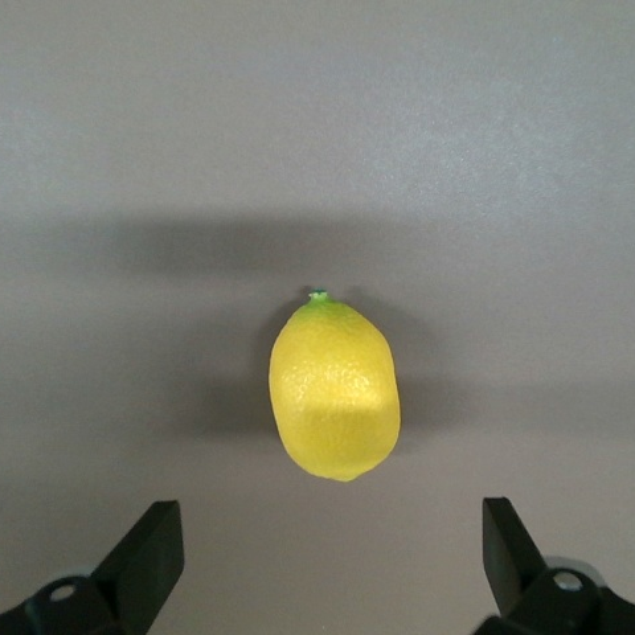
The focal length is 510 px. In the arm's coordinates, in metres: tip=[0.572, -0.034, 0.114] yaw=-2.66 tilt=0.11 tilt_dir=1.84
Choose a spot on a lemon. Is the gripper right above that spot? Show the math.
Lemon: at (332, 376)
Where the gripper would land: (343, 427)
Gap right in the image ≈ -0.004 m
Gap up in the image ≈ 0.022 m
Image right, in the arm's axes = (cos(yaw), sin(yaw)) = (cos(-2.66), sin(-2.66)) = (-0.886, -0.463)
Image up, in the arm's axes = (-sin(yaw), cos(yaw)) = (0.463, -0.886)
Move = gap right × image right + gap up × image up = -0.004 × (-0.886, -0.463) + 0.022 × (0.463, -0.886) = (0.014, -0.018) m
New position = tip + move = (0.572, -0.034) + (0.014, -0.018) = (0.586, -0.052) m
Distance to move = √(0.014² + (-0.018)²) = 0.023 m
Lined up (within 0.02 m)? 0.023 ≥ 0.02, so no
